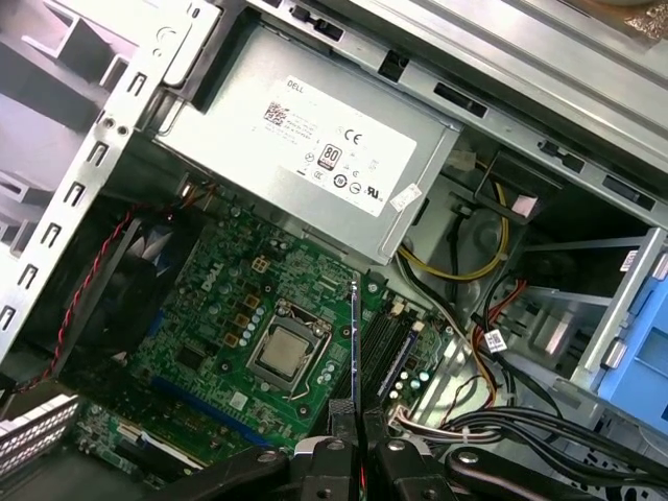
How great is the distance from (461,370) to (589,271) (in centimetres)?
14.6

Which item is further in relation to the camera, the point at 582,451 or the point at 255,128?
the point at 582,451

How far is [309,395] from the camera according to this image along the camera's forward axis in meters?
0.345

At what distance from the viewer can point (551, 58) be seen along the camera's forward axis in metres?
0.195

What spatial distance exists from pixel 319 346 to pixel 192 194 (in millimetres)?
157

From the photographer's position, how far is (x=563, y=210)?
0.852 feet

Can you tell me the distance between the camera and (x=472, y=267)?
13.94 inches

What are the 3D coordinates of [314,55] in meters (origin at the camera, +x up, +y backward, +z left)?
(0.100, -0.207, 0.009)

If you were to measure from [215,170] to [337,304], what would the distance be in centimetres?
17.4

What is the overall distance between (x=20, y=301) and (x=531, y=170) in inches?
9.97

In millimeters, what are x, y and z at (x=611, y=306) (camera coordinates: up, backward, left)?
(-25, -198, -135)

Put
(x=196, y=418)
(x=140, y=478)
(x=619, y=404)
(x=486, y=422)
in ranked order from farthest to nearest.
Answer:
(x=140, y=478)
(x=196, y=418)
(x=486, y=422)
(x=619, y=404)

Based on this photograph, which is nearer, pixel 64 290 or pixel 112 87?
pixel 64 290

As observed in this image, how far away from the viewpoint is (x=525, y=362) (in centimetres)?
24.5

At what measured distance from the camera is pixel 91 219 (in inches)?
8.01

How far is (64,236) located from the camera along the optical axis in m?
0.193

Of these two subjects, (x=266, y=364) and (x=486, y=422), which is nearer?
(x=486, y=422)

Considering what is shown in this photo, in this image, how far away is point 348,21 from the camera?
0.196 metres

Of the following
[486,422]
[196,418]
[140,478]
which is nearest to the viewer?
[486,422]

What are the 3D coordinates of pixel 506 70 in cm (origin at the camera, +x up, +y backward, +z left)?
(8.5, -18.9, -8.0)

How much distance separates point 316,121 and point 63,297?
156 millimetres

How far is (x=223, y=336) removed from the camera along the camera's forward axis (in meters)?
0.347

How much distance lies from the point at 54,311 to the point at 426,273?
0.864 ft
